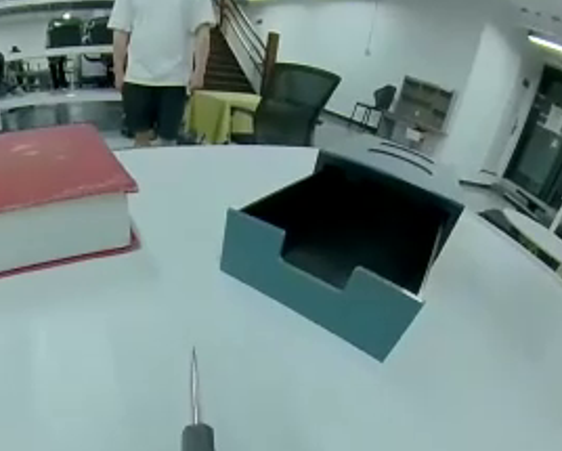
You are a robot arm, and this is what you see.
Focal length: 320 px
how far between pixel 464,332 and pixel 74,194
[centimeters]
Looks like 32.3 cm.
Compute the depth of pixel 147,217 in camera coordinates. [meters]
0.285 m, roughly.
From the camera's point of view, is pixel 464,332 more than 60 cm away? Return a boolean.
false
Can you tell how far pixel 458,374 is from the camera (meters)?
Depth: 0.209 m.
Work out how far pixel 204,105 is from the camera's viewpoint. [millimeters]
Maybe 2800 mm.
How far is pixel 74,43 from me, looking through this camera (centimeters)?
Close to 225.2 cm.
